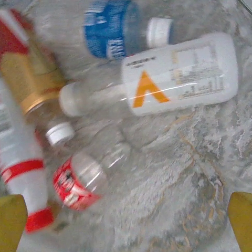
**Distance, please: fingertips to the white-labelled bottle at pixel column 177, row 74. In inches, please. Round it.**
5 inches.

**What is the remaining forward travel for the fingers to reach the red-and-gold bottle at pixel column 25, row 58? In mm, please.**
186 millimeters ahead.

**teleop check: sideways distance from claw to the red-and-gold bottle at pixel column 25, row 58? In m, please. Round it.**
My estimate is 0.12 meters to the left.

